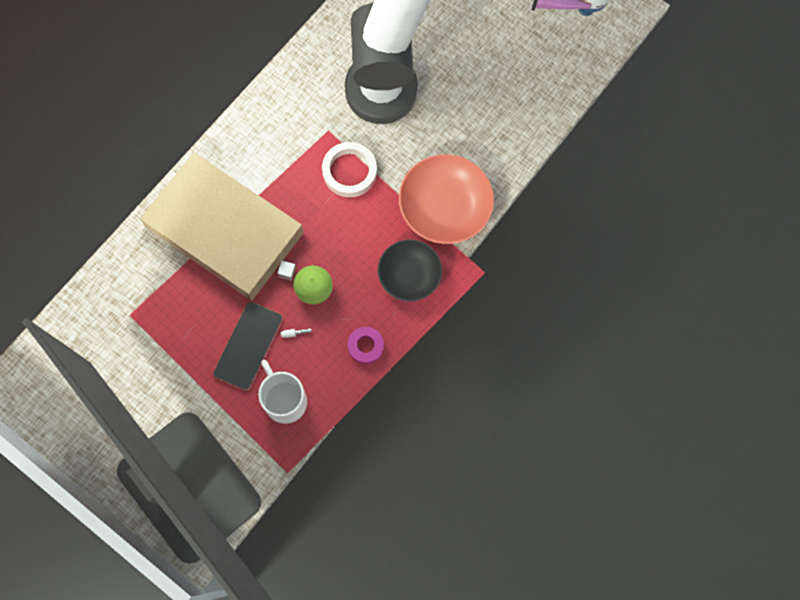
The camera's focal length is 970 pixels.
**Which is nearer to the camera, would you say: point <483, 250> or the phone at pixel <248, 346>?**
The phone at pixel <248, 346>

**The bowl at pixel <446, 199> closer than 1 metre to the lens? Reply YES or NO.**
NO

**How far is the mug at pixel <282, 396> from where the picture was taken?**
1.72 metres

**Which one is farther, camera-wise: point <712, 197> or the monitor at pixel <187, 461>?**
Point <712, 197>

